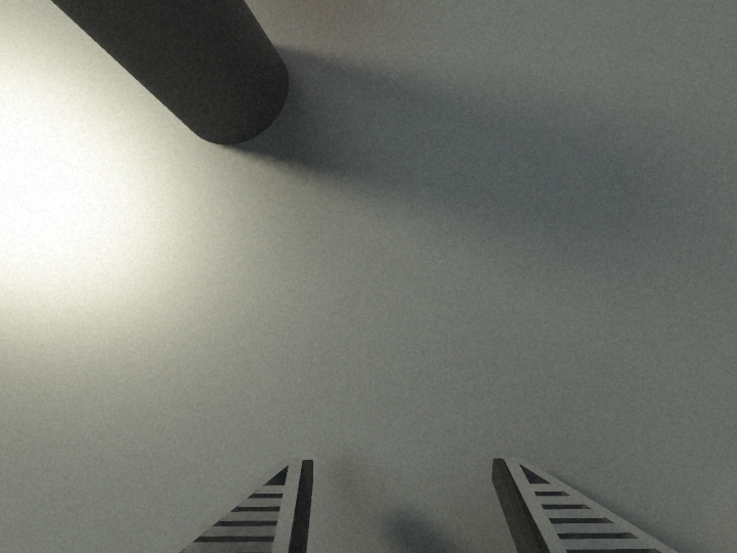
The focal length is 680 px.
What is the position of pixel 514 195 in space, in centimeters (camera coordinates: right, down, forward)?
(3.1, -1.8, 14.6)

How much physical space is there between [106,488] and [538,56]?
13.7cm

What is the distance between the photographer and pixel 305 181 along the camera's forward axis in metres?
0.158

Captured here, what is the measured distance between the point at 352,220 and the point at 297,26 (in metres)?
0.054

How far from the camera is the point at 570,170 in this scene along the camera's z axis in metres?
0.145

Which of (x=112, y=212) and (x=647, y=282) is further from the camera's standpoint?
(x=112, y=212)

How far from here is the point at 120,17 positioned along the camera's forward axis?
0.381 ft

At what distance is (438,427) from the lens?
0.138m

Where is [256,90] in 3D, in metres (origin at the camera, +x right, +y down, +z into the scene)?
(-0.025, -0.041, 0.151)

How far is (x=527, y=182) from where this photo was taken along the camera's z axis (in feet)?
0.480

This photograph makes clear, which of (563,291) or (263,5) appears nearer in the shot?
(563,291)

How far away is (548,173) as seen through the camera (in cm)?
14.6

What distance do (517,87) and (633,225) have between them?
0.132 ft

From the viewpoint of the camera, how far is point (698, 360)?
0.130 meters

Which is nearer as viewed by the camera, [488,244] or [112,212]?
[488,244]

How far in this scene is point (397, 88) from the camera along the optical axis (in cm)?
15.9

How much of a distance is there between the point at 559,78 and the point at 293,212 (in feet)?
0.219

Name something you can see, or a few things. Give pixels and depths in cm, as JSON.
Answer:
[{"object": "cylinder", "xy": [193, 59], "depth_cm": 13.2}]
